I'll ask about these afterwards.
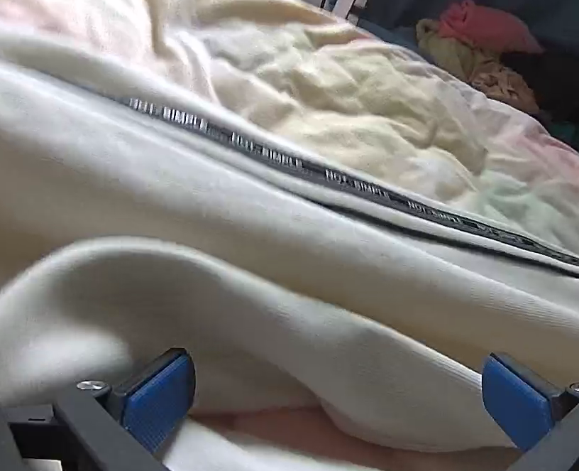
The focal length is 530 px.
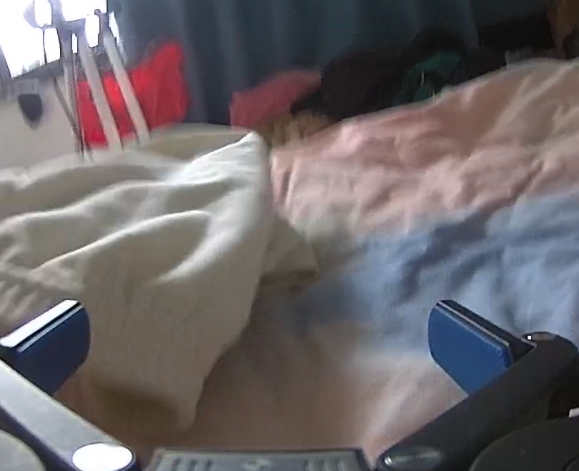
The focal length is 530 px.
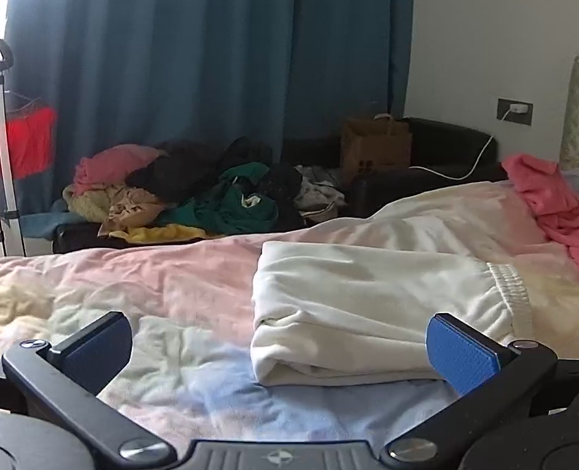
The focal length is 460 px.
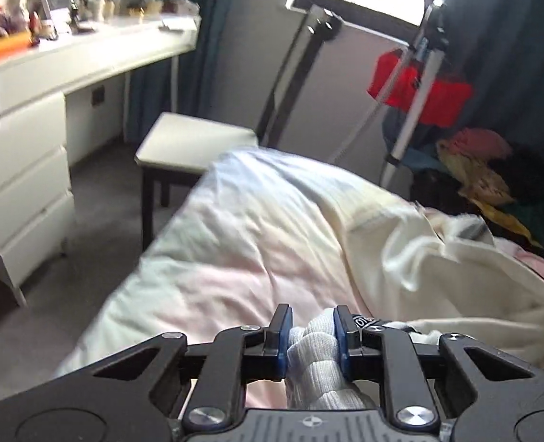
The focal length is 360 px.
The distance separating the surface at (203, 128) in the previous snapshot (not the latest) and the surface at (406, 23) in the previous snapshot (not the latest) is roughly 111.9 centimetres.
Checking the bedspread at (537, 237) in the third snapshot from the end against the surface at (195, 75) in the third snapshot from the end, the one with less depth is the bedspread at (537, 237) in the third snapshot from the end.
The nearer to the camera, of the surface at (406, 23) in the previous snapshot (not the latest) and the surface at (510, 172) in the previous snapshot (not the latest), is the surface at (510, 172) in the previous snapshot (not the latest).
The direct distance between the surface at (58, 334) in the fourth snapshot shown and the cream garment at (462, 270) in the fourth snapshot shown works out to 114.7 centimetres.
